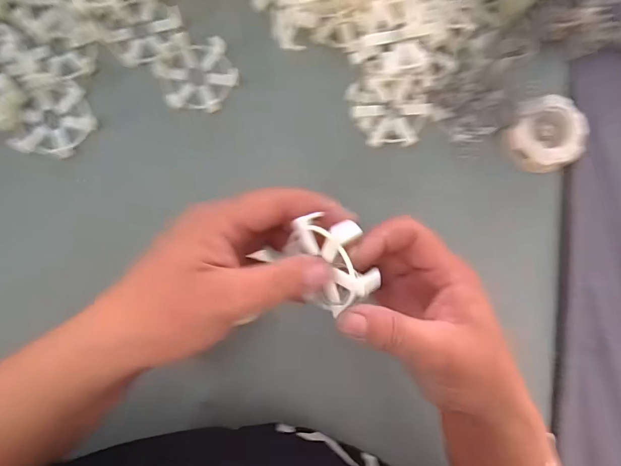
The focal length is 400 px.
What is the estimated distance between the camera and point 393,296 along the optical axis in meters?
0.278

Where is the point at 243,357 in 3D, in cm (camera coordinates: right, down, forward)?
(-5.4, 10.1, 32.2)

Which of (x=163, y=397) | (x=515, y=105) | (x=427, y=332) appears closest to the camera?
(x=427, y=332)

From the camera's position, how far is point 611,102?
34.5 centimetres

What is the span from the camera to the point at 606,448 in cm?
33.8

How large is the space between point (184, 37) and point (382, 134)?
0.172m

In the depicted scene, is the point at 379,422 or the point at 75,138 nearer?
the point at 75,138

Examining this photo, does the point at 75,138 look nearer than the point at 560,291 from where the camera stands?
Yes

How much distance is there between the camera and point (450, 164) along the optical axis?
0.347m

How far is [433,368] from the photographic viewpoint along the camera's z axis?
0.213m

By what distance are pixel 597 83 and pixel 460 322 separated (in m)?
0.270

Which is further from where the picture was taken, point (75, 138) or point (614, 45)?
point (614, 45)

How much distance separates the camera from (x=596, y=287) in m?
0.345

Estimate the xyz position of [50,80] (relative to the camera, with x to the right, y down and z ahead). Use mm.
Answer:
(-192, -112, 293)

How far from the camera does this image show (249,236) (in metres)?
0.220

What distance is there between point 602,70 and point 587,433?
0.310 meters

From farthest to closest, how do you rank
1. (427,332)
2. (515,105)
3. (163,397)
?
1. (515,105)
2. (163,397)
3. (427,332)

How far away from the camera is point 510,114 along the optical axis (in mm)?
333

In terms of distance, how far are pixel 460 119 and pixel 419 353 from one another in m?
0.221

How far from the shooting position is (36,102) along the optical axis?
0.970 feet

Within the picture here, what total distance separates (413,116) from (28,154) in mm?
290

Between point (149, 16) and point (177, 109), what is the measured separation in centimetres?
7.7

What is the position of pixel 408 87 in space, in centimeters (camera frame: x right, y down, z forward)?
(7.9, -11.7, 31.8)
